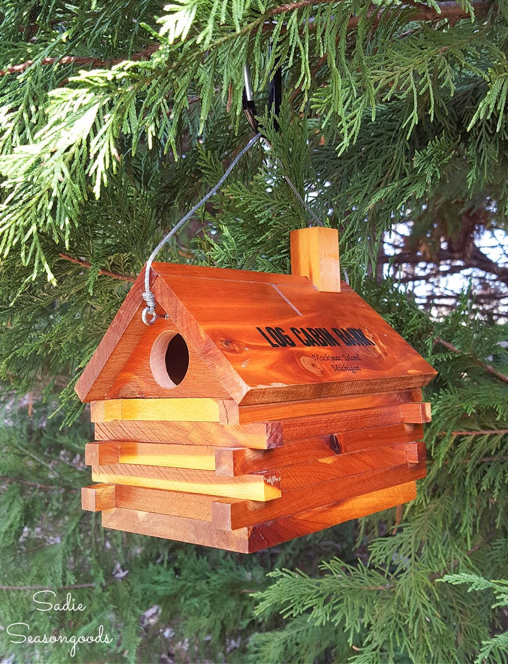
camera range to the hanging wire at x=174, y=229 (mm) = 427
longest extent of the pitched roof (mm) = 152
